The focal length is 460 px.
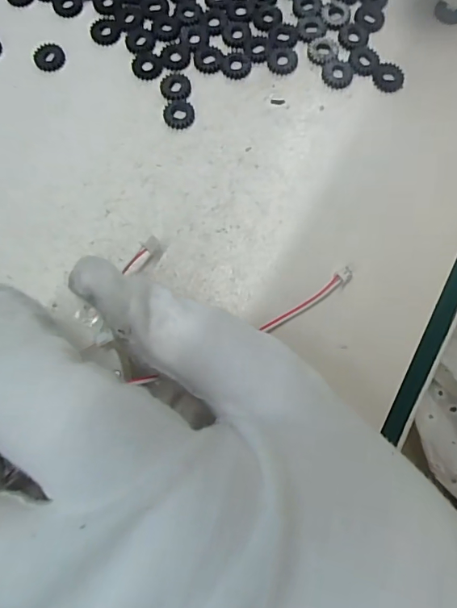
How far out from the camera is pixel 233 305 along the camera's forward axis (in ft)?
0.468

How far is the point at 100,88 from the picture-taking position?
16.5cm

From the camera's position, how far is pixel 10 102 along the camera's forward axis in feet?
0.537

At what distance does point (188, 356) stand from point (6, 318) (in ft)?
0.136

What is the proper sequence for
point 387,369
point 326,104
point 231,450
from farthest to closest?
point 326,104
point 387,369
point 231,450

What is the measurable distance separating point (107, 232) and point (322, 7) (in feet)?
0.369

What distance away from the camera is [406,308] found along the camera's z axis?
5.71 inches

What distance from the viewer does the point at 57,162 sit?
15.8cm

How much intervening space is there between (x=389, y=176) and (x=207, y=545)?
12.8 cm

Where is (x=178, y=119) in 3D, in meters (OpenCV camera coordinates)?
(-0.017, -0.064, 0.159)

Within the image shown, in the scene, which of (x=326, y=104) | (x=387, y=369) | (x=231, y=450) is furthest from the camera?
(x=326, y=104)

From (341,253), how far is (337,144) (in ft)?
0.129

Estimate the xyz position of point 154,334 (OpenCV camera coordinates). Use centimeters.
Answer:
(-1.8, 0.7, 11.0)

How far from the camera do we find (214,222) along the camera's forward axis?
0.493ft

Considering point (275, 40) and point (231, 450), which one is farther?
point (275, 40)

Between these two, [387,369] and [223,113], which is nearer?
[387,369]

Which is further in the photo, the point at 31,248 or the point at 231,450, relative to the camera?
the point at 31,248

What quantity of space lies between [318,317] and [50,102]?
120mm

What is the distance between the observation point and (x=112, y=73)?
16.6cm

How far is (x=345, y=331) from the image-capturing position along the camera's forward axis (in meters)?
0.143

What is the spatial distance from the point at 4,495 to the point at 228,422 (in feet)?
0.151

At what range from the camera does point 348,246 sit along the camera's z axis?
148 millimetres

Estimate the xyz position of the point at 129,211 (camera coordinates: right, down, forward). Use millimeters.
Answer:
(-33, -31, 153)
